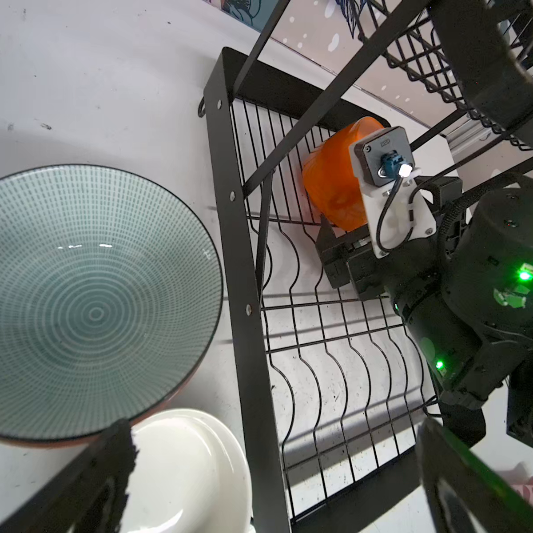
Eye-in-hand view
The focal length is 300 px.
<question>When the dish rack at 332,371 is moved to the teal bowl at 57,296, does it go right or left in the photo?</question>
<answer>Left</answer>
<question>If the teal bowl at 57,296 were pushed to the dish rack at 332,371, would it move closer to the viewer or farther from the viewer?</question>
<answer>Farther</answer>
